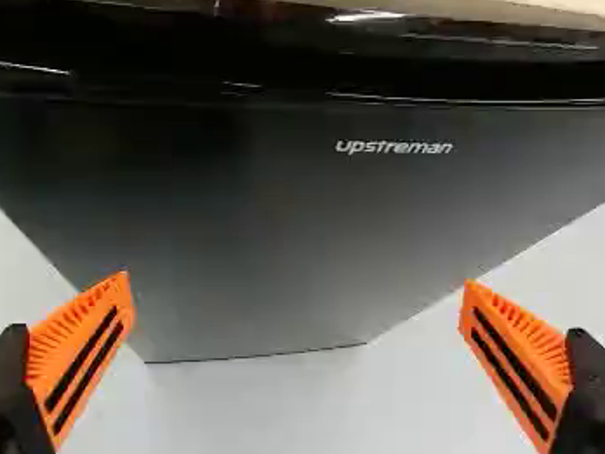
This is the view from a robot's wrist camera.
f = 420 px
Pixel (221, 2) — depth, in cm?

about 20 centimetres

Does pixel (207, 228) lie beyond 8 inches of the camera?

yes

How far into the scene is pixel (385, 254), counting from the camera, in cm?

about 42 centimetres

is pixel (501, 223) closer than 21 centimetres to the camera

no

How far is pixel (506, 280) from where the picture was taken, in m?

about 1.09 metres

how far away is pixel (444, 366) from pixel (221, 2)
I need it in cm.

about 95 centimetres

